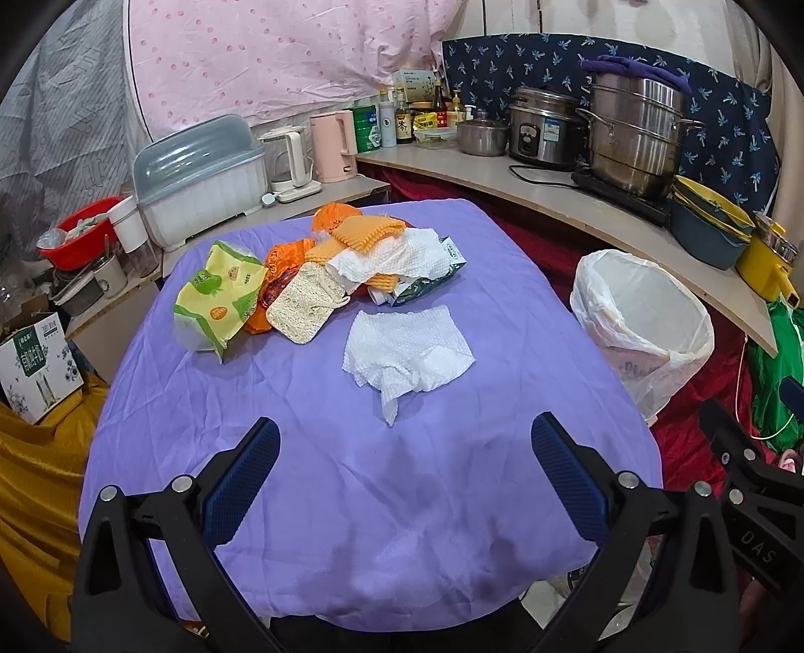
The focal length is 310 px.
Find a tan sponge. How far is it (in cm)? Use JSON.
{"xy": [304, 309], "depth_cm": 36.2}
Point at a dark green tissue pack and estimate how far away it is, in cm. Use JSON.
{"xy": [427, 281], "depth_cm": 38.3}
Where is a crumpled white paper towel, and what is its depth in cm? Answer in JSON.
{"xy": [408, 351], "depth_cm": 33.0}
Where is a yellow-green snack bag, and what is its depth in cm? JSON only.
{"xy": [220, 297], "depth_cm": 30.8}
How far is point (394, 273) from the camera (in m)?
0.339
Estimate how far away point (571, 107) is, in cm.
66.5
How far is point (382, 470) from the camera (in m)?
0.240
